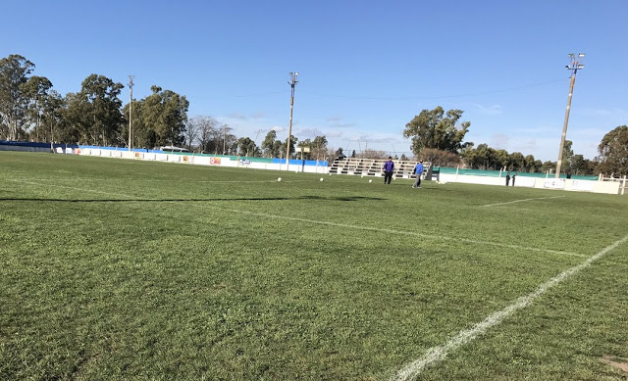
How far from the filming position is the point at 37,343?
2518 mm

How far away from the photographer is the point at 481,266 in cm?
515

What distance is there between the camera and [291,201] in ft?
39.2

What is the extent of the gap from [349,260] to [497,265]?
201 centimetres

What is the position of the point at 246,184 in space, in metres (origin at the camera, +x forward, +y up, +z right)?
(18.22, 0.27, -3.12)

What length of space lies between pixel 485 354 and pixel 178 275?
9.65ft

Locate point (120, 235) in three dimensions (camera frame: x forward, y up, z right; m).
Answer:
(5.75, -0.66, -2.84)

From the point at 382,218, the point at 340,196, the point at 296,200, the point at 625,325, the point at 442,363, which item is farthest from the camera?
the point at 340,196

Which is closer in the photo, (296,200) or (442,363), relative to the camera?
(442,363)

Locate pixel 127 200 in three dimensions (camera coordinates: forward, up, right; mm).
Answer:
(9789, -245, -4668)

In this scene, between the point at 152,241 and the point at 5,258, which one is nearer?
the point at 5,258

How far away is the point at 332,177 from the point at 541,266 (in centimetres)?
2934

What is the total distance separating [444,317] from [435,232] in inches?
175

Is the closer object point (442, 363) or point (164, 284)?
point (442, 363)

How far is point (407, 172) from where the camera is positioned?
47.6 metres

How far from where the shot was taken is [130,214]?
769 cm

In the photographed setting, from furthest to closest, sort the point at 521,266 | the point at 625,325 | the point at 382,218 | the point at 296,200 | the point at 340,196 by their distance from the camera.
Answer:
the point at 340,196
the point at 296,200
the point at 382,218
the point at 521,266
the point at 625,325

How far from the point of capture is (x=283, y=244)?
582 cm

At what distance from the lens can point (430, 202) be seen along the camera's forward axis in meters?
14.5

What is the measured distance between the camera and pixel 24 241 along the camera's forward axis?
5.07 m

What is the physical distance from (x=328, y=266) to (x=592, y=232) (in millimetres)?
7494

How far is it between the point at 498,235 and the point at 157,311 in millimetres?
6739

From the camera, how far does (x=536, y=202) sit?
1794 centimetres
